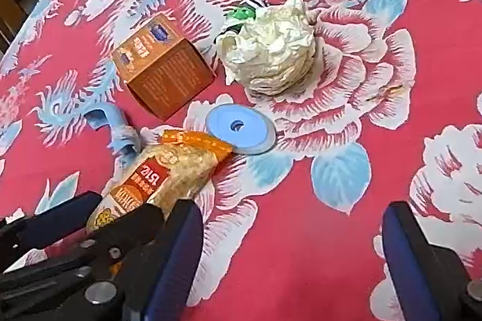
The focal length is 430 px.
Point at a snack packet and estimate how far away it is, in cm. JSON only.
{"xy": [173, 168], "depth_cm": 22.8}
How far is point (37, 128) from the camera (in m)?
0.34
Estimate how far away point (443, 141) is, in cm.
20.9
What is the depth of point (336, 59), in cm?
26.7
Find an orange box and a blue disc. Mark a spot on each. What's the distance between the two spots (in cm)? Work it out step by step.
Orange box: pixel (161, 68), depth ≈ 26.1 cm
Blue disc: pixel (235, 125), depth ≈ 25.8 cm
Offset across the image ≈ 5.9 cm
Depth offset = 26.1 − 25.8 = 0.3 cm
Total distance = √(offset across the image² + depth offset²) = √(5.9² + 0.3²) = 5.9 cm
